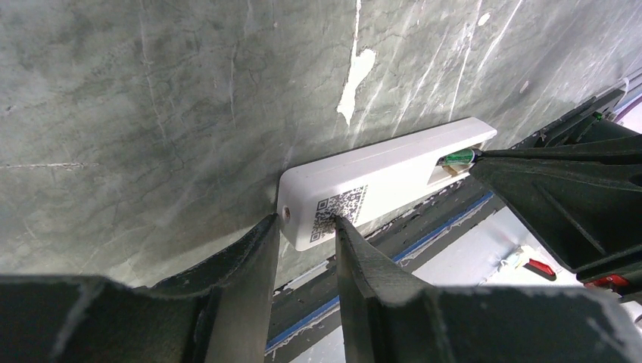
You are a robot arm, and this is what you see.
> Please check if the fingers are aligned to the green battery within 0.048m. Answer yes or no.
no
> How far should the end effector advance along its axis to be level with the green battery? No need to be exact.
0.05m
